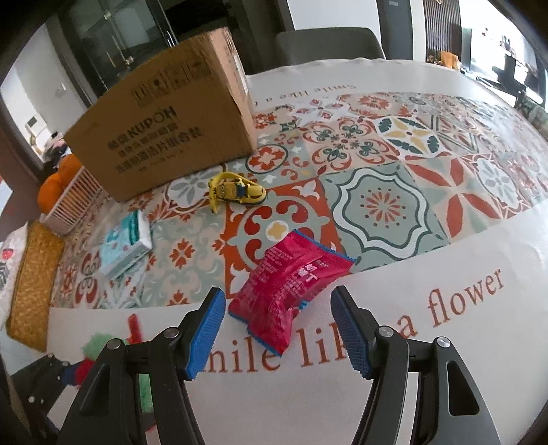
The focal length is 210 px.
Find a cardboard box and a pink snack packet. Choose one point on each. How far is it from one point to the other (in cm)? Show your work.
Cardboard box: pixel (177, 118), depth ≈ 17.3 cm
Pink snack packet: pixel (297, 268), depth ≈ 12.2 cm
Difference across the image ≈ 17.8 cm
Depth difference = 17.3 − 12.2 = 5.1 cm
Total distance = √(difference across the image² + depth difference²) = √(17.8² + 5.1²) = 18.5 cm
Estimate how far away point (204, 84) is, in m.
0.148
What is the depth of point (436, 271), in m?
0.122
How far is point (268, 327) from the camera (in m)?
0.114
